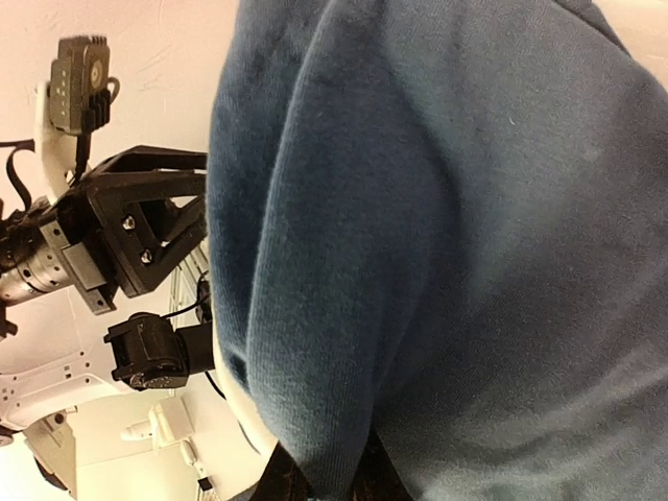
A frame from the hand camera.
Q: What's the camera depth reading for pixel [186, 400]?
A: About 27.1 inches.
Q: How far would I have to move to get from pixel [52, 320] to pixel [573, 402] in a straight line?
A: About 25.7 inches.
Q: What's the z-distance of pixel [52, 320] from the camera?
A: About 18.3 inches.
